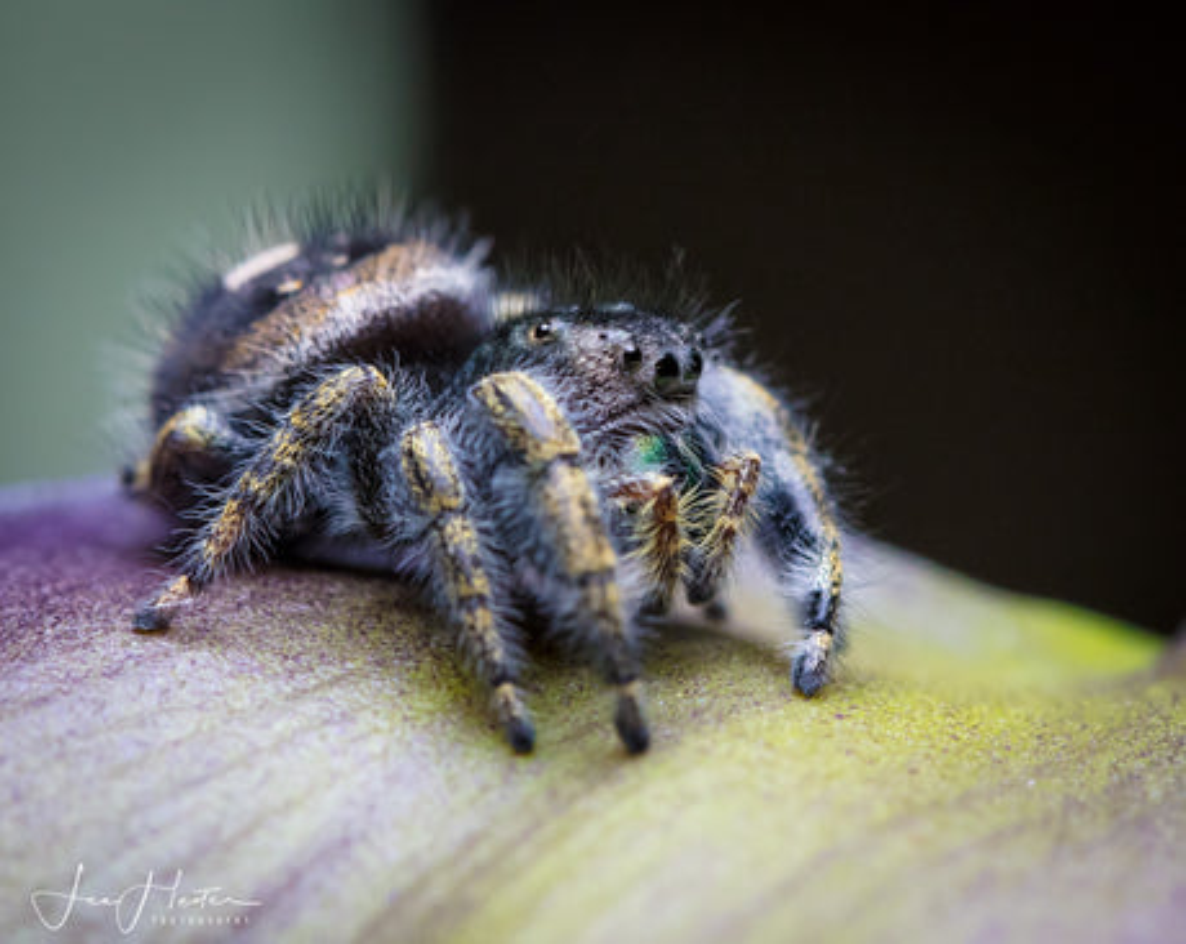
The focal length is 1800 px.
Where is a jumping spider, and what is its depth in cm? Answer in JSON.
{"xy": [483, 452], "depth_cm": 3.1}
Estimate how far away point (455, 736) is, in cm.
2.8
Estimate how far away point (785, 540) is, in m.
0.034
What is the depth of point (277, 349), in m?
0.036
